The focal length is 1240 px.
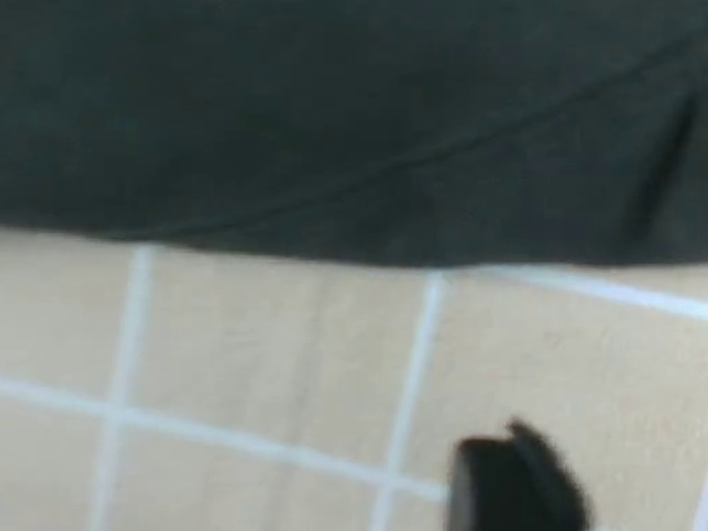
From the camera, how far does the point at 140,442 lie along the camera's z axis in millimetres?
214

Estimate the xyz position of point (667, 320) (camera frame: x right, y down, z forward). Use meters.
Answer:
(0.048, 0.008, 0.199)

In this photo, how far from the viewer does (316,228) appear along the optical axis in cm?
20.2

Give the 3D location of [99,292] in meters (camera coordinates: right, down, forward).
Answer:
(-0.042, 0.005, 0.205)

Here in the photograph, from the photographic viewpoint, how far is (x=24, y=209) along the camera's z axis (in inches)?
7.97

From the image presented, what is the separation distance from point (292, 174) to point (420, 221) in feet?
0.071

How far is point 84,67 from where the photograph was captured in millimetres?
194

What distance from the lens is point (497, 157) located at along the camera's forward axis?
196 mm

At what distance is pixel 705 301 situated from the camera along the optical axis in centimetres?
19.8

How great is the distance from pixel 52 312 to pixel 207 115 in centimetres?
4.4

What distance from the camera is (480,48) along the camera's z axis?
7.49 inches

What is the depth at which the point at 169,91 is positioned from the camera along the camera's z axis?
7.66 inches

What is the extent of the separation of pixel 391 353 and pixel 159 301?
0.039 metres

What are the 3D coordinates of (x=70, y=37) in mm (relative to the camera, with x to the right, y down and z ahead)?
(-45, -36, 193)

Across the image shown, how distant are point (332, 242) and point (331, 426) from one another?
0.032m

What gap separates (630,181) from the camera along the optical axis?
0.195 m

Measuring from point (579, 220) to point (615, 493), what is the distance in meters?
0.047

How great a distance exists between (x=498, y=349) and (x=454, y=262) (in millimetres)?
16
